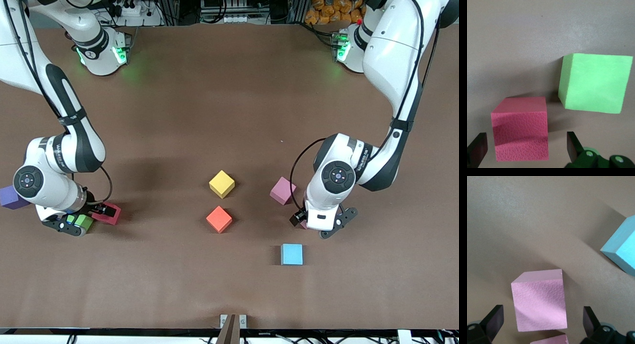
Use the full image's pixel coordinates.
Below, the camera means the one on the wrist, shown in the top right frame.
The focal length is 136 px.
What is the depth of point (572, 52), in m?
0.189
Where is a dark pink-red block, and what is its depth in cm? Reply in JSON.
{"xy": [520, 130], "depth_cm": 14.0}
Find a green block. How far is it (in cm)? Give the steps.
Location: (595, 83)
Edges: (592, 111), (597, 54)
Size in the image = √((597 − 592)² + (111 − 54)²) = 57 px
Real size ≈ 5.8 cm
Depth = focal length × real size / size in the image = 136 × 5.8 / 57 = 13.8 cm
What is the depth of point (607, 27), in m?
0.183
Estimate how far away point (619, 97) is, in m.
0.137
